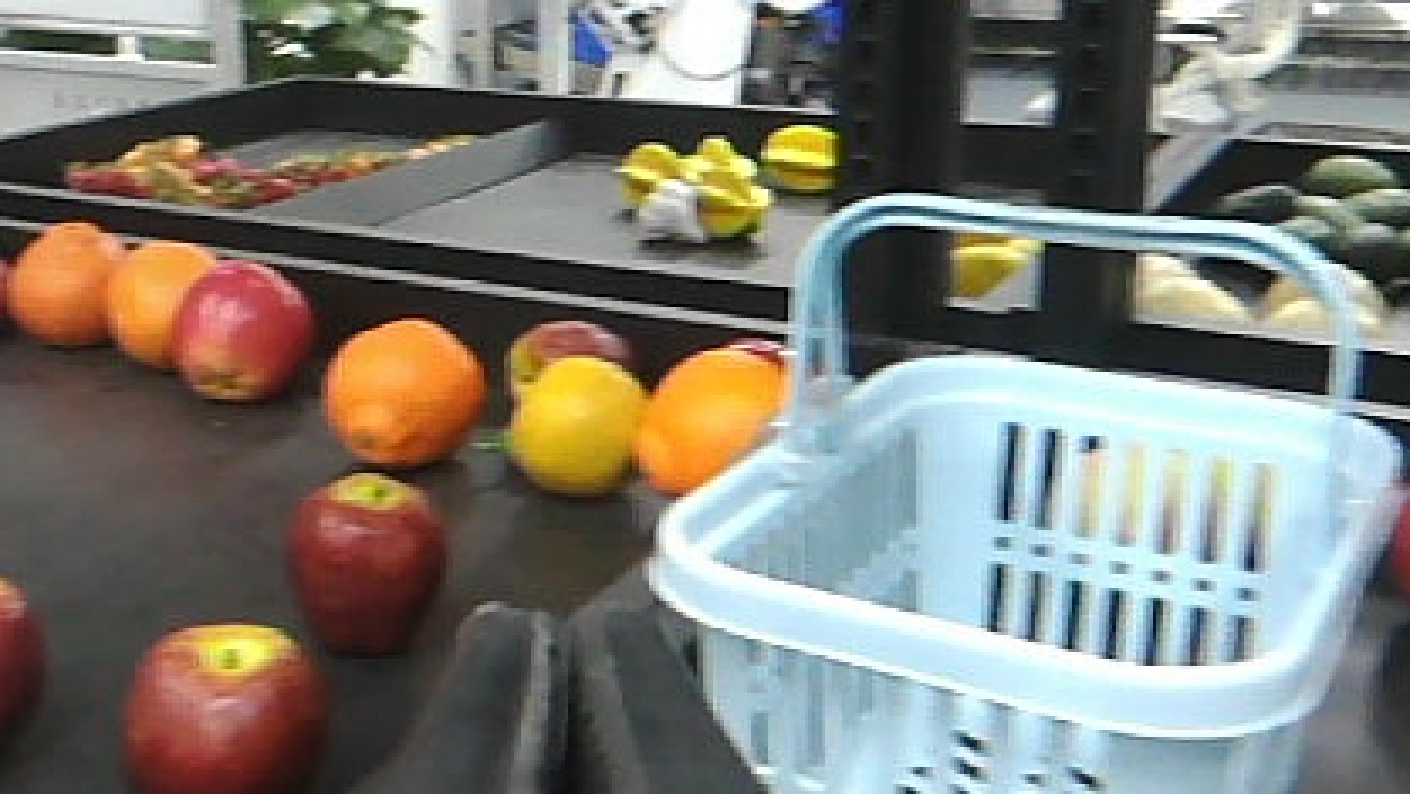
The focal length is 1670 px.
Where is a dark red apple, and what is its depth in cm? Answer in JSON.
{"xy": [241, 336], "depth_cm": 113.7}
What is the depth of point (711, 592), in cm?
50.7
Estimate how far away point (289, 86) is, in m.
2.244
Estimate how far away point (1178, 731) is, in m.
0.442
